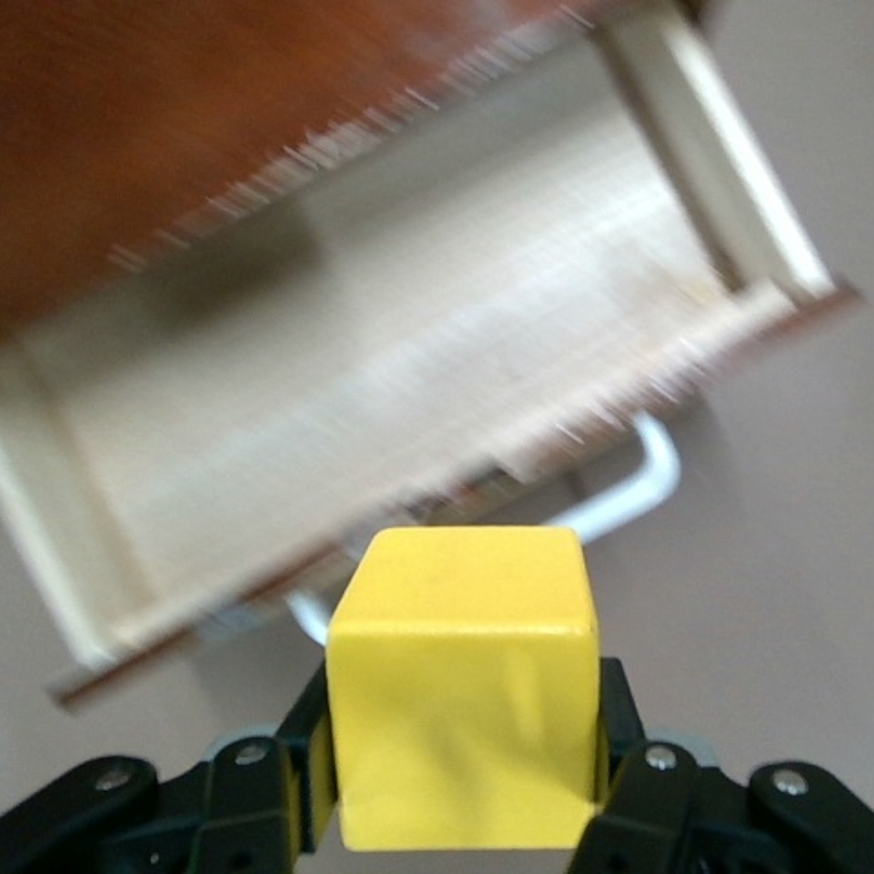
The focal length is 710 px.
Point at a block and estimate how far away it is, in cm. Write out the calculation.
Position in the image: (463, 685)
Edges: (329, 695), (600, 683)
Size in the image = sqrt((600 - 329)^2 + (695 - 683)^2) = 271 px
Actual size: about 5.0 cm
Distance = focal length * actual size / size in the image = 710 * 5.0 / 271 = 13.1 cm
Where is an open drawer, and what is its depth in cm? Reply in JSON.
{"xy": [392, 421], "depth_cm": 31.7}
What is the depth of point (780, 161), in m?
0.44
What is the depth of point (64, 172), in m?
0.23
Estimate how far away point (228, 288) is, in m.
0.32
